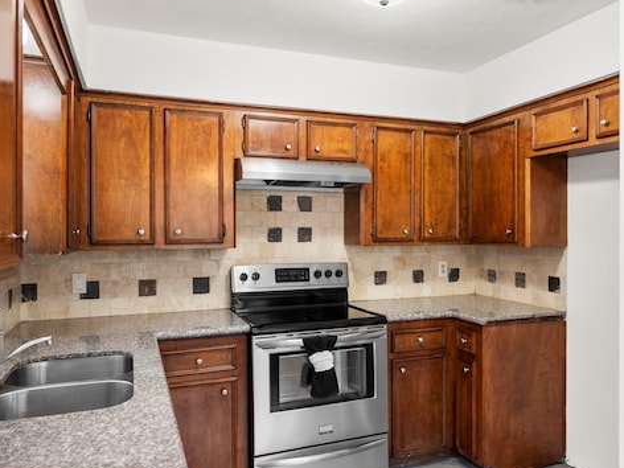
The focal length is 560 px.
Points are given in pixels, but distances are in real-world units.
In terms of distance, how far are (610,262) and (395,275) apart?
4.51 ft

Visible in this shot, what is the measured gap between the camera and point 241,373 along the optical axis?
2.86m

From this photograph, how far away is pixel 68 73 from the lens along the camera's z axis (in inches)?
96.7

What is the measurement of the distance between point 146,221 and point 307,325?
3.35ft

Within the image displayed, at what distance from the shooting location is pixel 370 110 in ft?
11.4

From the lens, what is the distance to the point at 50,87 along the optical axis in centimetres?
201

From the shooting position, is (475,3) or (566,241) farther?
(566,241)

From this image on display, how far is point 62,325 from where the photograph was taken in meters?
2.99

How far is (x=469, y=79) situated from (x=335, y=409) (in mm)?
2270

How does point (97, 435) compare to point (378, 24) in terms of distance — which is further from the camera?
point (378, 24)

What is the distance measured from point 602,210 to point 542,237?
0.35 meters

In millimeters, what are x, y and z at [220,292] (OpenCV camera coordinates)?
(-548, 355, 3431)

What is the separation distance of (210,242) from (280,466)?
1.23 meters

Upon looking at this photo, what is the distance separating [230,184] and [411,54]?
4.36ft

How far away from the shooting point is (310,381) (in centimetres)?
292

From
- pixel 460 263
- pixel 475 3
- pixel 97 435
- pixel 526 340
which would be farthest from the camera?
pixel 460 263

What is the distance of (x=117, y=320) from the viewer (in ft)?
10.2

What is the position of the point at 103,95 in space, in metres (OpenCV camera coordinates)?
(-1.07, -0.72, 3.01)

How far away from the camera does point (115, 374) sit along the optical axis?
2319 mm

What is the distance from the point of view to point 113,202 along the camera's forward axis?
3.01 m

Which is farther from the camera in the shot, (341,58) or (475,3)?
(341,58)

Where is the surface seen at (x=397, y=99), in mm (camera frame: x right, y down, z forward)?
(544, -852, 3541)

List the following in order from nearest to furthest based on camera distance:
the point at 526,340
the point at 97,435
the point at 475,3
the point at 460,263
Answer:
the point at 97,435 < the point at 475,3 < the point at 526,340 < the point at 460,263
